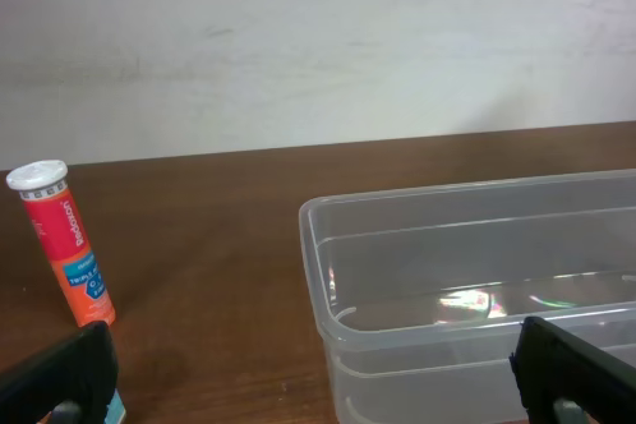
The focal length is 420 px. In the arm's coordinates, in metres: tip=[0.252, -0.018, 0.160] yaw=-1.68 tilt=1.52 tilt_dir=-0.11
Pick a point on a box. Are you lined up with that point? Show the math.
Box: at (586, 249)
Where the gripper would land if it went straight down: below the picture
Offset right in the picture ≈ 0.233 m
Offset up in the picture ≈ 0.230 m
Picture right, in the arm's axes = (cos(yaw), sin(yaw)) = (cos(-1.68), sin(-1.68)) = (-0.109, -0.994)
Picture up, in the arm's axes = (-sin(yaw), cos(yaw)) = (0.994, -0.109)
Move = offset right × picture right + offset up × picture up = 0.233 × (-0.109, -0.994) + 0.230 × (0.994, -0.109) = (0.203, -0.257) m
Target = tip + move = (0.252, -0.018) + (0.203, -0.257) = (0.455, -0.275) m
Distance to move = √(0.203² + (-0.257)²) = 0.328 m
Lined up (within 0.02 m)? 0.328 ≥ 0.02, so no
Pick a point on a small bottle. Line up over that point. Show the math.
Small bottle: at (35, 179)
Where the gripper would land if it went straight down: below the picture
Offset right in the picture ≈ -0.178 m
Offset up in the picture ≈ 0.162 m
Picture right, in the arm's axes = (cos(yaw), sin(yaw)) = (cos(-1.68), sin(-1.68)) = (-0.109, -0.994)
Picture up, in the arm's axes = (-sin(yaw), cos(yaw)) = (0.994, -0.109)
Move = offset right × picture right + offset up × picture up = -0.178 × (-0.109, -0.994) + 0.162 × (0.994, -0.109) = (0.180, 0.159) m
Target = tip + move = (0.252, -0.018) + (0.180, 0.159) = (0.432, 0.141) m
Distance to move = √(0.180² + 0.159²) = 0.240 m
Lined up before moving (within 0.02 m)? 0.240 ≥ 0.02, so no
